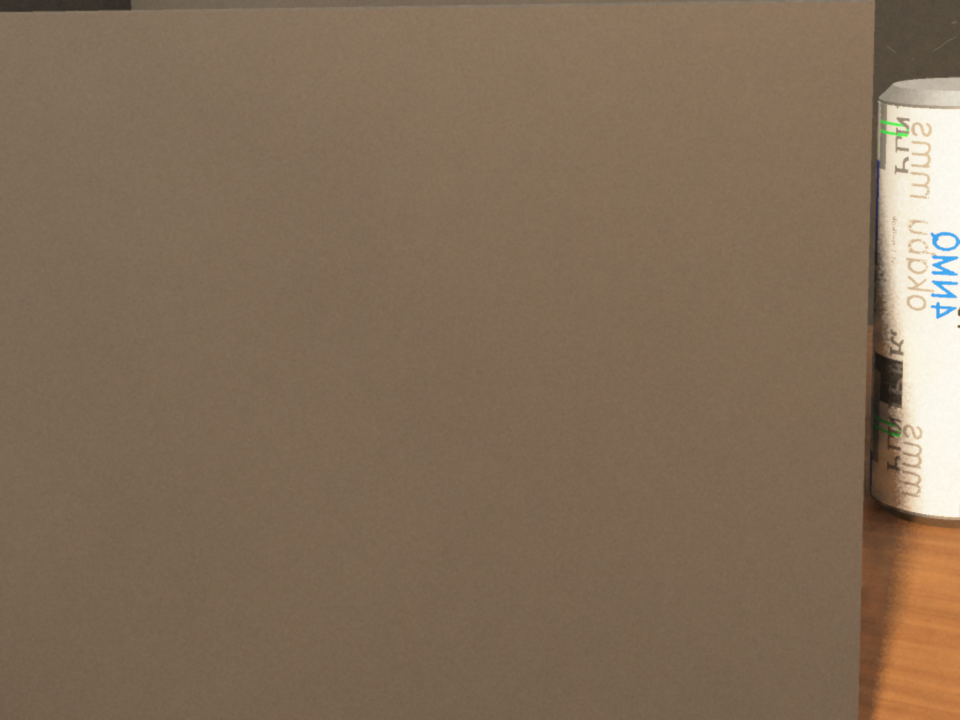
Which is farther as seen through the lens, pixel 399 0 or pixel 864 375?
pixel 399 0

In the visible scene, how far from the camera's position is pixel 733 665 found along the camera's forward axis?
41.0 centimetres

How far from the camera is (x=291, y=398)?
0.41 metres

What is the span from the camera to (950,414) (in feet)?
1.91

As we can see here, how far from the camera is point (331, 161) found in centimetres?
39.9

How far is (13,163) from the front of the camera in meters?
0.41

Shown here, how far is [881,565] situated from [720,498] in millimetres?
176

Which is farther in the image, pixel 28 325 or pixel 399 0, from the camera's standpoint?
pixel 399 0

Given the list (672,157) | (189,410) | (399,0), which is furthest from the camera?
(399,0)

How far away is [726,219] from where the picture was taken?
15.27 inches

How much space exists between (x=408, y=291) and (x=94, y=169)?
7.2cm

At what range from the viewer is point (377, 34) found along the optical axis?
391 millimetres

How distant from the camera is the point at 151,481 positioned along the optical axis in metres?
0.42

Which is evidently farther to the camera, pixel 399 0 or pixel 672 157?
pixel 399 0

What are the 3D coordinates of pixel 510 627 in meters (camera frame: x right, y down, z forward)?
(0.007, 0.058, 0.416)

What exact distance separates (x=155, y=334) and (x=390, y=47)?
0.265 ft

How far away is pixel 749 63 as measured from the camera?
0.38m

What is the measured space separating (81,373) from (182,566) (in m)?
0.05

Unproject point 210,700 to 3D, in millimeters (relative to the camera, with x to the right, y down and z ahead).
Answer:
(-60, 76, 432)

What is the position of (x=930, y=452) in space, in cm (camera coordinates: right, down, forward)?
(13.7, 2.8, 58.6)

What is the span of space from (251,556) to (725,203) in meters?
0.13

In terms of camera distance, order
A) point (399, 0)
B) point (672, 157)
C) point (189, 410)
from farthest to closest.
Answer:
point (399, 0), point (189, 410), point (672, 157)

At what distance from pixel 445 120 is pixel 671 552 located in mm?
102
